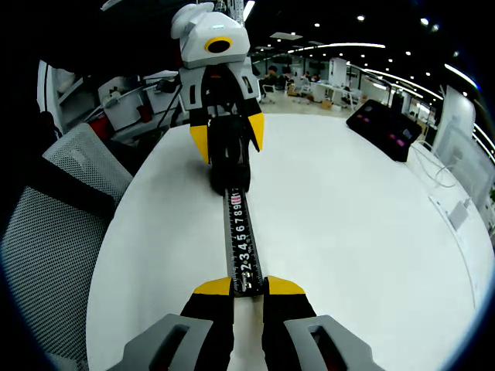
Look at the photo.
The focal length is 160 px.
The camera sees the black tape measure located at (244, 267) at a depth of 4.9 inches.
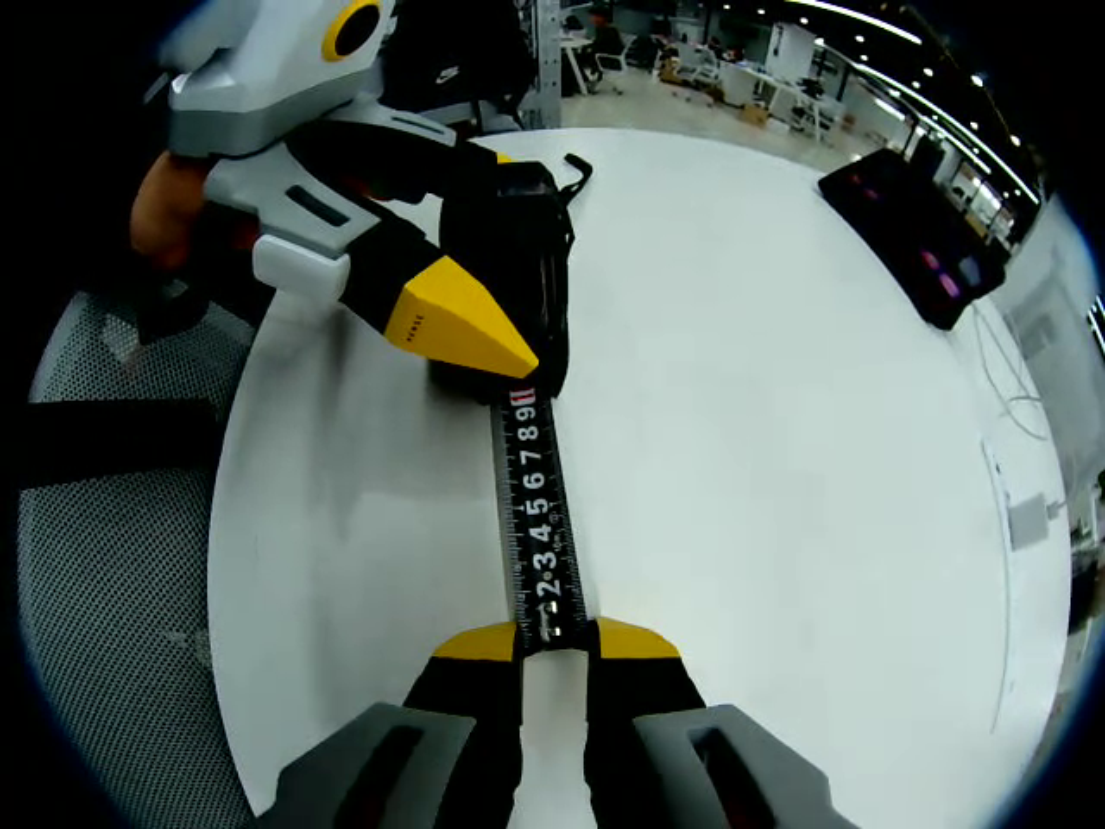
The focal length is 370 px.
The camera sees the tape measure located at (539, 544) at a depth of 4.7 inches.
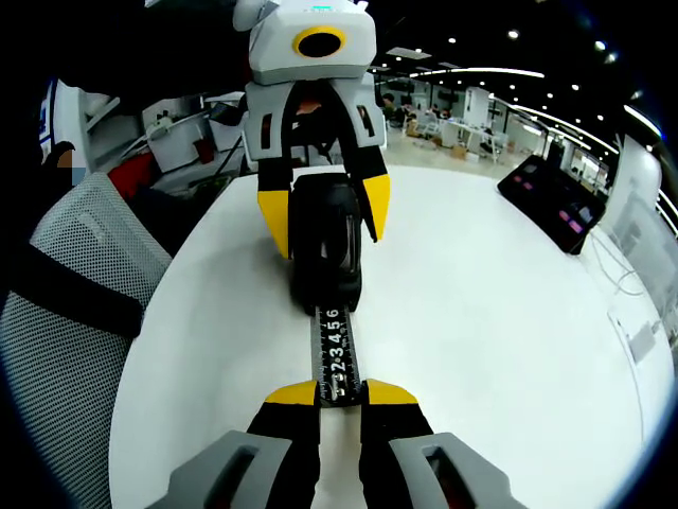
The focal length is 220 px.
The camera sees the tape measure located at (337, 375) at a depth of 4.7 inches.
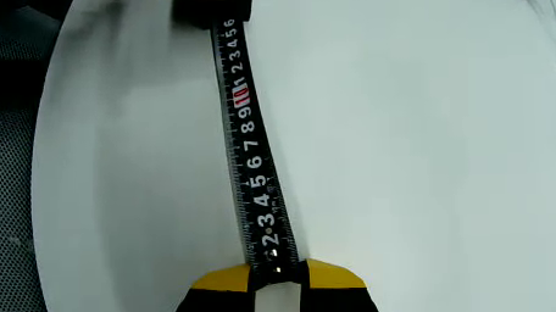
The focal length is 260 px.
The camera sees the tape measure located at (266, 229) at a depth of 4.5 inches.
